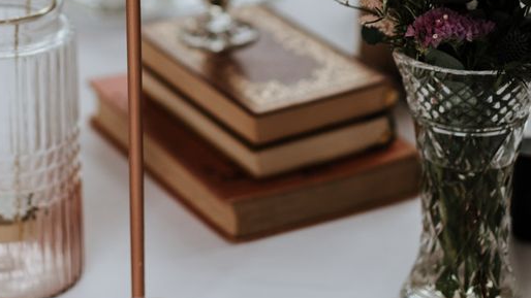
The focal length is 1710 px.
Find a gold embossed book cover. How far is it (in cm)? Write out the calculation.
Location: (267, 79)
Endpoints: (143, 57), (395, 100)
Size in the image = sqrt((395 - 143)^2 + (100 - 57)^2) = 256 px
Actual size ≈ 14.8 cm
Distance = focal length * actual size / size in the image = 1710 * 14.8 / 256 = 98.9 cm
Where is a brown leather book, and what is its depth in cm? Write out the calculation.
Location: (244, 191)
Endpoints: (92, 123), (414, 194)
Size in the image = sqrt((414 - 92)^2 + (194 - 123)^2) = 330 px
Actual size ≈ 18.9 cm
Distance = focal length * actual size / size in the image = 1710 * 18.9 / 330 = 97.9 cm
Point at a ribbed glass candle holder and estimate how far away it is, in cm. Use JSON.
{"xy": [3, 143], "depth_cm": 90.6}
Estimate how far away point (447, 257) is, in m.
0.860
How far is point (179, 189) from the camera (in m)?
1.004
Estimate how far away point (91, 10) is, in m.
1.248
